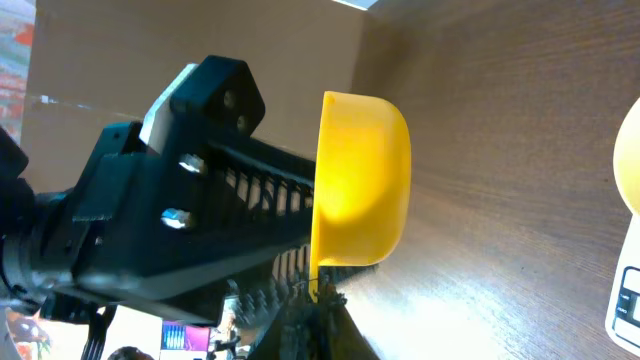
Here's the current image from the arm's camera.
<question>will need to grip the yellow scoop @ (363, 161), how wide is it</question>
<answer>2.9 centimeters</answer>
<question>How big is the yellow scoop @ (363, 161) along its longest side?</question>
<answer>5.4 centimeters</answer>
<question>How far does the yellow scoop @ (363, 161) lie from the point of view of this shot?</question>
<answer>9.7 centimeters</answer>
